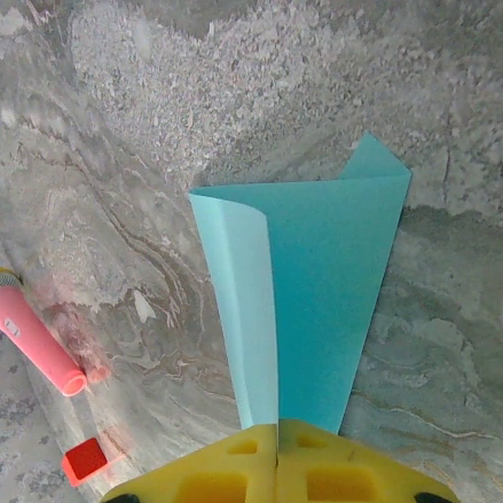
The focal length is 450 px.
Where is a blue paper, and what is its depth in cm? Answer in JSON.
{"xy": [297, 252], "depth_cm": 11.5}
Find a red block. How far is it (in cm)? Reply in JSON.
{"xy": [83, 461], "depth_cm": 42.1}
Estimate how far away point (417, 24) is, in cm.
8.4
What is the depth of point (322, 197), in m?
0.109
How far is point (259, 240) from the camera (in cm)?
13.2
